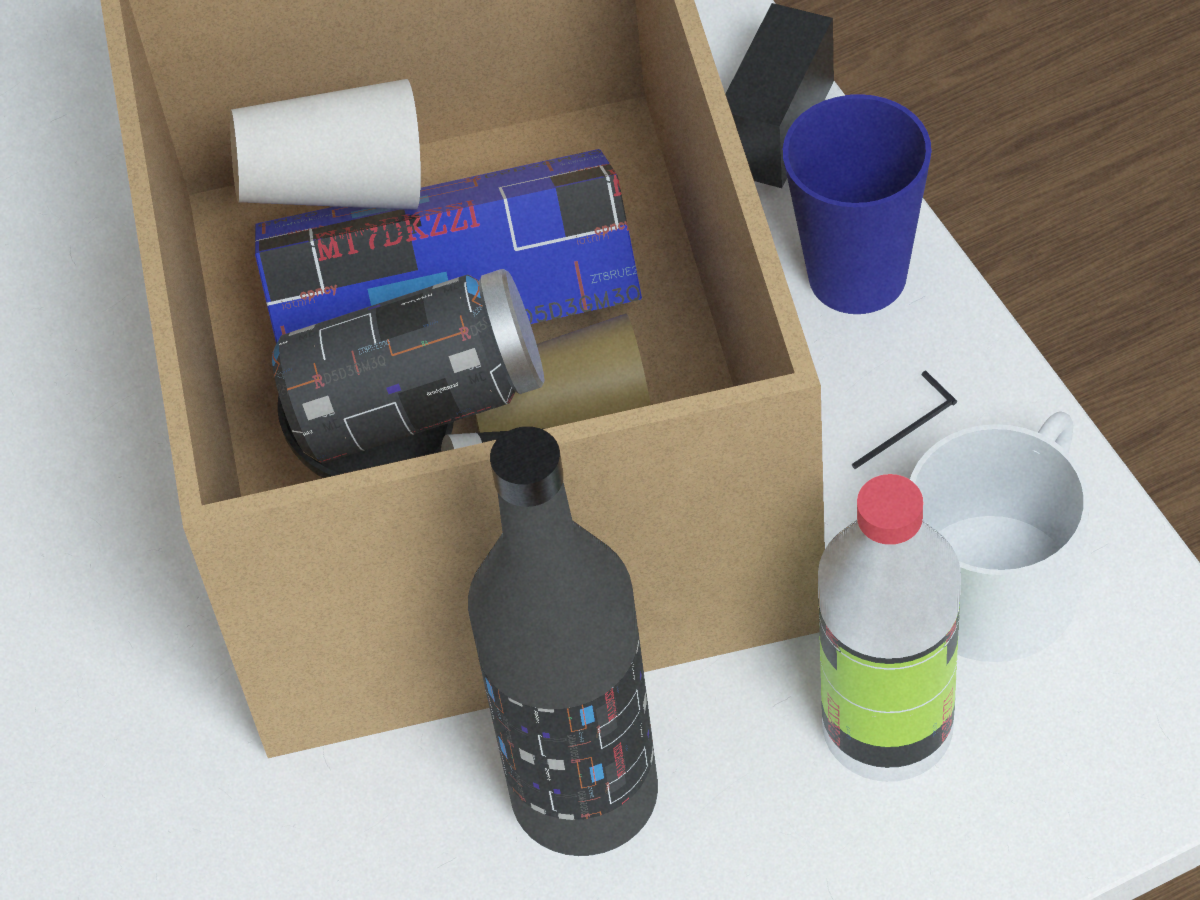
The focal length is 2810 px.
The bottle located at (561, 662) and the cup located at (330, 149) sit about 0.37 m from each other.
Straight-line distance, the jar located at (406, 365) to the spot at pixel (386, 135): 0.16 m.
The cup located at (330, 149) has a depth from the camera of 1.50 m.
